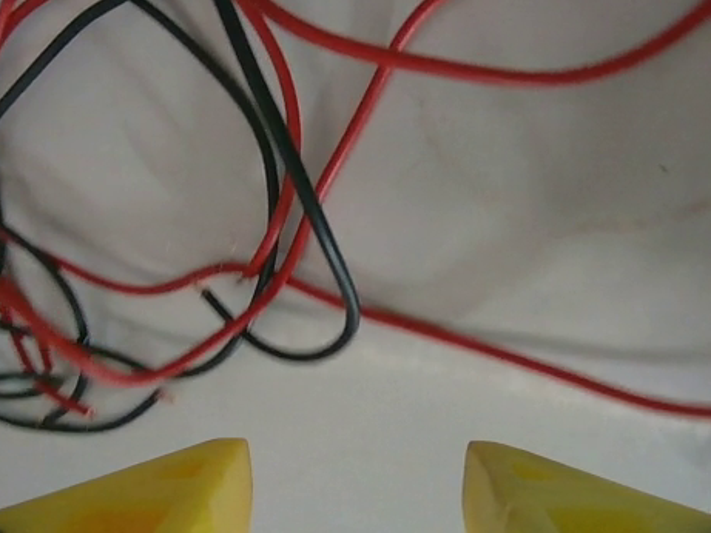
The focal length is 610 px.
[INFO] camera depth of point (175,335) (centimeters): 18.5
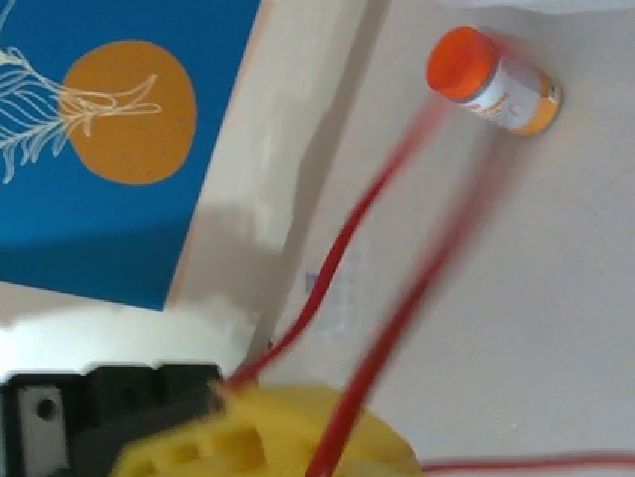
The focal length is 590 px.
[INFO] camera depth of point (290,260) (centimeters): 81.0
